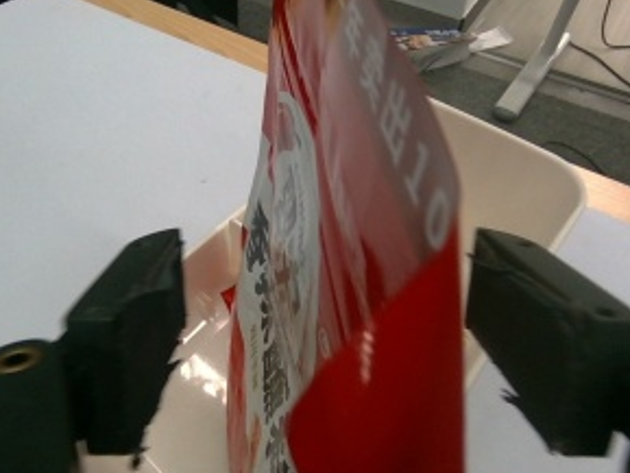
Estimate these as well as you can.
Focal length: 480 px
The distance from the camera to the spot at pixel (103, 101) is 39.2 centimetres.
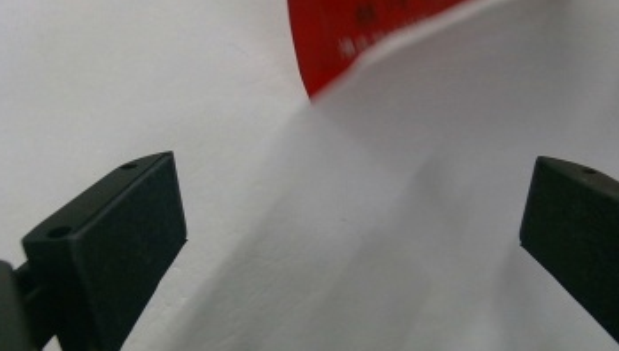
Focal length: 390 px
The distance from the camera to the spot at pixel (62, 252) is 6.2 centimetres.
